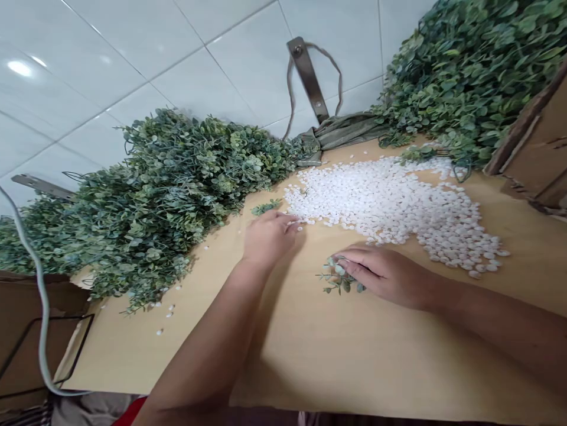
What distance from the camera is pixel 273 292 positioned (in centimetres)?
29.9

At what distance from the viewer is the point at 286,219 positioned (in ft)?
0.952

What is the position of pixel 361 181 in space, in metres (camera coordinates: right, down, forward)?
(0.149, -0.081, 0.349)

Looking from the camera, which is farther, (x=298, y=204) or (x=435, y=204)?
(x=298, y=204)

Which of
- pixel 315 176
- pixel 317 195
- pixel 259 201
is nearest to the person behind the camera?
pixel 317 195

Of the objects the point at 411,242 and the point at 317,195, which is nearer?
the point at 411,242

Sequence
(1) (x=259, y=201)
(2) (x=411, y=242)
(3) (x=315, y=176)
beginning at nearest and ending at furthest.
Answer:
(2) (x=411, y=242), (3) (x=315, y=176), (1) (x=259, y=201)

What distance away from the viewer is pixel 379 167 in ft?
1.171

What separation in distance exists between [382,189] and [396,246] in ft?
0.462

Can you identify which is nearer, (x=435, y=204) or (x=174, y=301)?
(x=435, y=204)

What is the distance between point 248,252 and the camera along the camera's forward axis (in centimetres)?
26.1

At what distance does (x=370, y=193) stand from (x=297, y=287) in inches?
9.55

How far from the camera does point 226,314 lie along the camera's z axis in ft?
0.694

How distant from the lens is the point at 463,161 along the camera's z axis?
10.71 inches

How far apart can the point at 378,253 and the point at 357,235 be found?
0.309ft

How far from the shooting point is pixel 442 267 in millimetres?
214

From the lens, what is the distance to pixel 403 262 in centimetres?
18.6

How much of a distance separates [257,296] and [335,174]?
32.7 centimetres

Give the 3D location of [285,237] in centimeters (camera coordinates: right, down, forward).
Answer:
(0.4, 4.8, 27.6)

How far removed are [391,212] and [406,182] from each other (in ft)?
0.295

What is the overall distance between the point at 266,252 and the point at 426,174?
317 mm

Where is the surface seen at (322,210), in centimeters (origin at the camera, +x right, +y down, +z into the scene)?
(7.4, -0.7, 34.9)

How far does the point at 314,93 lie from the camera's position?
418 millimetres
